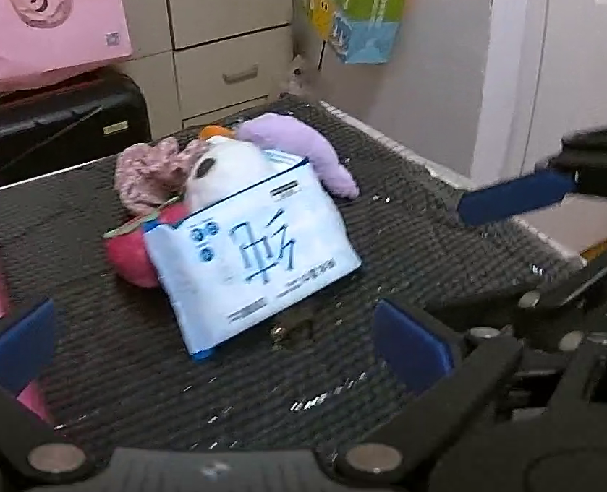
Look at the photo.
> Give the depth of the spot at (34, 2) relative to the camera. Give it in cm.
approx. 83.8 cm
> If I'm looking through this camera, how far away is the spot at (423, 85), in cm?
approx. 100.6 cm
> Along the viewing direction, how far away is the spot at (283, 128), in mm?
approx. 409 mm
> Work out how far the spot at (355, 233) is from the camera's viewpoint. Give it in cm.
approx. 40.3 cm
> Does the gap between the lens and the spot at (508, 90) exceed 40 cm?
yep
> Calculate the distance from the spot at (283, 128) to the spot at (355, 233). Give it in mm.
approx. 97 mm
